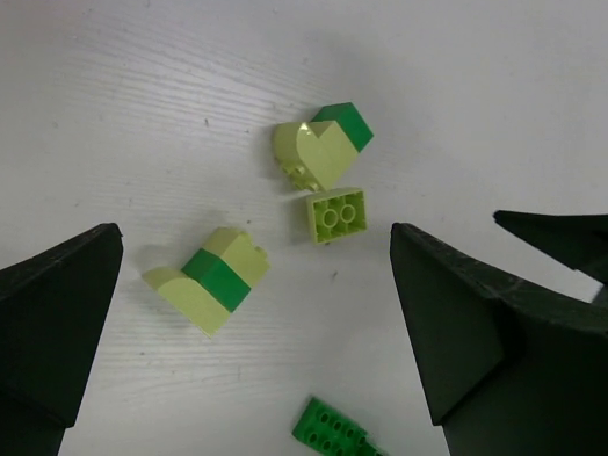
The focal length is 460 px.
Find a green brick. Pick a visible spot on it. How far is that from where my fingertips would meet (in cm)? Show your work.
Where the fingertips would meet: at (252, 233), depth ≈ 14.9 cm
Green brick: at (205, 267), depth ≈ 27.1 cm
Ahead = object depth − fingertip depth = 27.1 − 14.9 = 12.2 cm
Right of the fingertips ≈ -3.3 cm
Down from the fingertips ≈ 3.4 cm
Straight-line distance = √(ahead² + right² + down²) = √(12.2² + (-3.3)² + 3.4²) = 13.1 cm
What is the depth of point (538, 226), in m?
0.292
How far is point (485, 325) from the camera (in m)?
0.084
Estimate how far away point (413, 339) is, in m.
0.128
